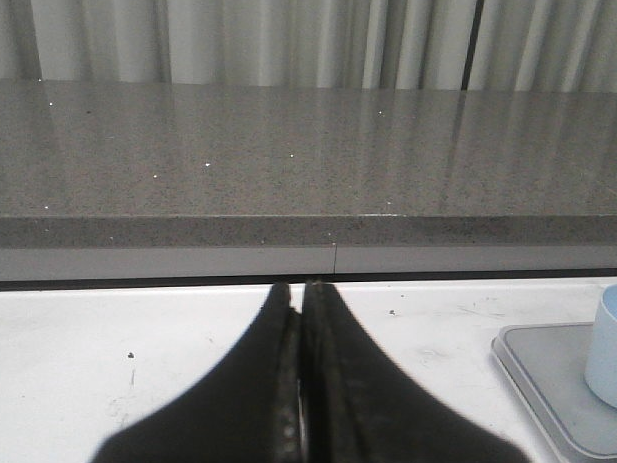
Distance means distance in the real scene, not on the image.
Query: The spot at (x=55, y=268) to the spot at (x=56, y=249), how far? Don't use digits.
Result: three centimetres
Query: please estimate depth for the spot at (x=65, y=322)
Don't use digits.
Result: fifty-two centimetres
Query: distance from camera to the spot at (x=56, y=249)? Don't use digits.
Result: fifty-five centimetres
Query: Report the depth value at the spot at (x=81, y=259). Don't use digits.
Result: fifty-six centimetres
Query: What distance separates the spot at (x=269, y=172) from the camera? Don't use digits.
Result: sixty-six centimetres
